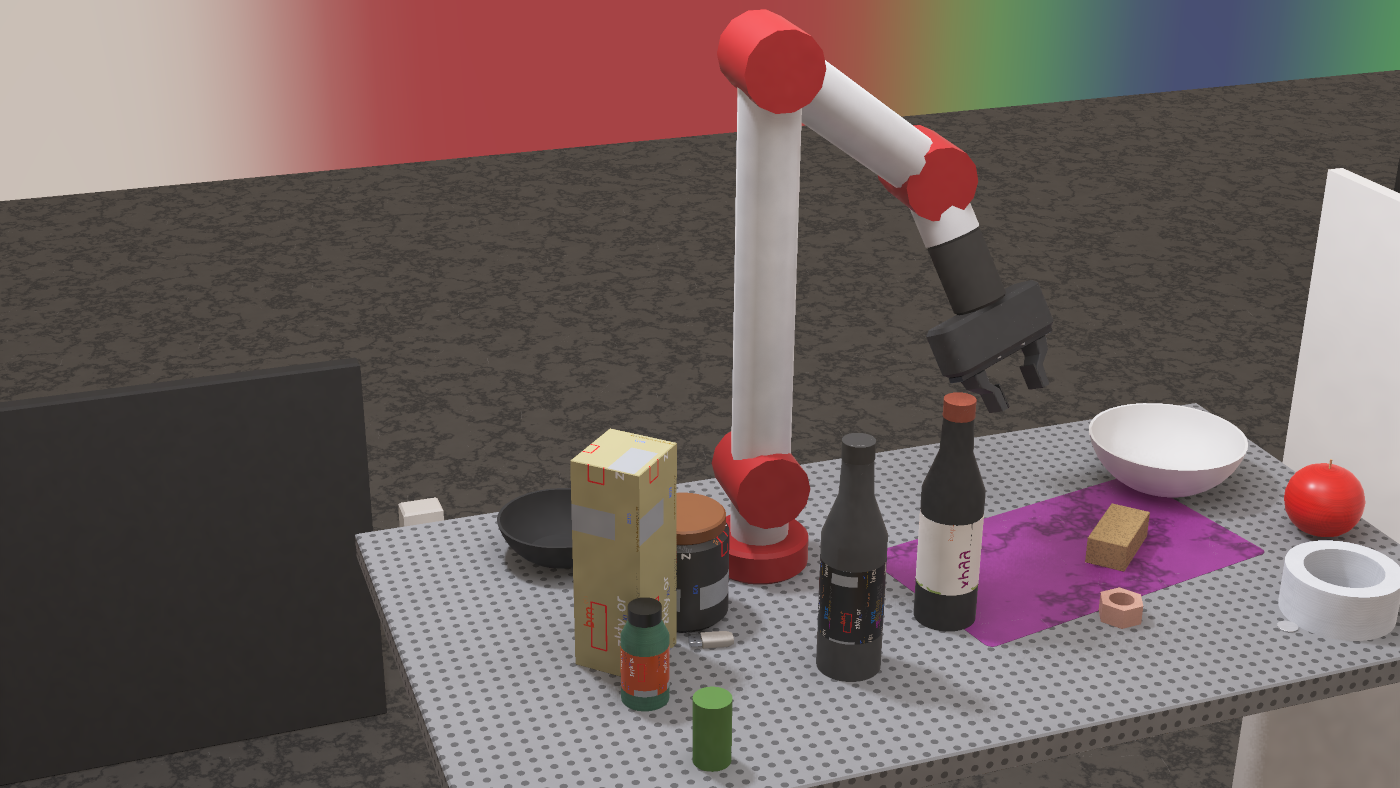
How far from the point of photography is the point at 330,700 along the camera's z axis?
3.14 m

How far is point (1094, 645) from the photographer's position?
1.71 m

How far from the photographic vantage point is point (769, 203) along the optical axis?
1.67 metres

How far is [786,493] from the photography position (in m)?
1.78

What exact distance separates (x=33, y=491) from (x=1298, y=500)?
74.94 inches

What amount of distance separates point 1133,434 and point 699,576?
2.079 ft

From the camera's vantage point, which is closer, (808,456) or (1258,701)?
(1258,701)

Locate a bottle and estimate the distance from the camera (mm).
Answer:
(852,570), 1606 mm

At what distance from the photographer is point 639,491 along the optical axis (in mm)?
1570

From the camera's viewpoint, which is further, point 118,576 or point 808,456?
point 808,456

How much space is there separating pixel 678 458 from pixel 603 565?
2.51 m

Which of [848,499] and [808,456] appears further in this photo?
[808,456]

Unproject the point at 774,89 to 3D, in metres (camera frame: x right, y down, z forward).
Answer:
(0.066, -0.270, 1.608)

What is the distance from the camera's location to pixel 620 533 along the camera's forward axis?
159.6 centimetres

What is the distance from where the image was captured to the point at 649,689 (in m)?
1.60

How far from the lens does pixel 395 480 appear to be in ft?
13.18

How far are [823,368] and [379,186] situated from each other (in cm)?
200.7

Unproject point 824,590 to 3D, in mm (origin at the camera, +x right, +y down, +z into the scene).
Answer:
(112, 177, 1632)

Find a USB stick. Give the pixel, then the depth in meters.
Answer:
(712,639), 1.700 meters
